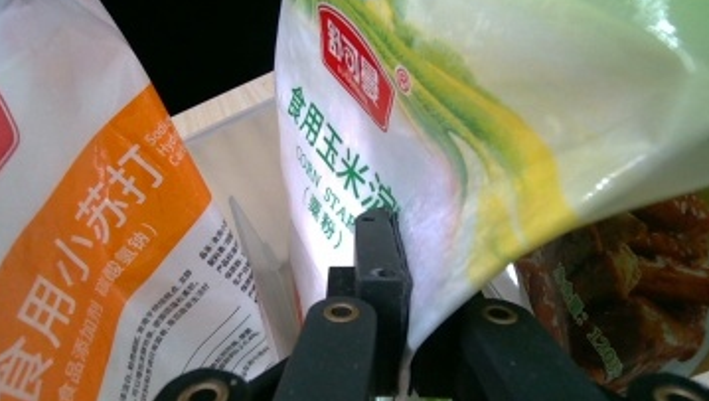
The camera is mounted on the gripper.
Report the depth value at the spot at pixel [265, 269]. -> 234 mm.
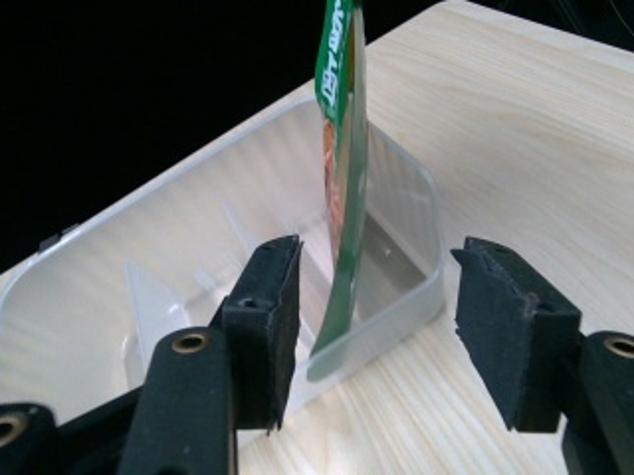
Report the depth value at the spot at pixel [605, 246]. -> 243 mm.
